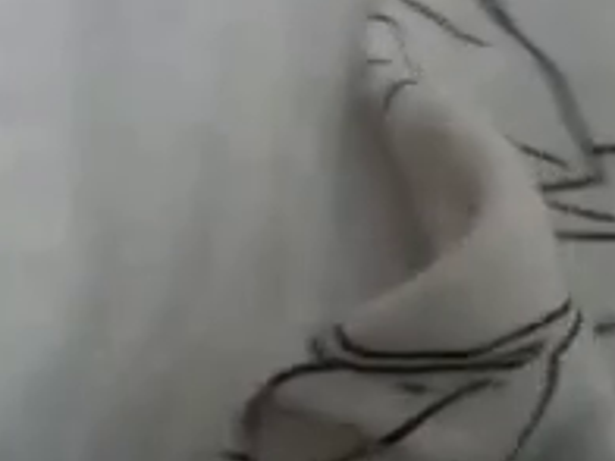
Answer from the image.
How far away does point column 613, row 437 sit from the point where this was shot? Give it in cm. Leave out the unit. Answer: 12.0
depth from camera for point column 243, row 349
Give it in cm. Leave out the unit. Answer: 11.7
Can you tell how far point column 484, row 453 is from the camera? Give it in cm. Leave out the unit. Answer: 11.4
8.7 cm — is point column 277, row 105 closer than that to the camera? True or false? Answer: false
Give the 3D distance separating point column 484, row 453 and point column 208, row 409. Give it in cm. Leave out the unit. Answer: 3.2
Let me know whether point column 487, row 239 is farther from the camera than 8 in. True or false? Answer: false
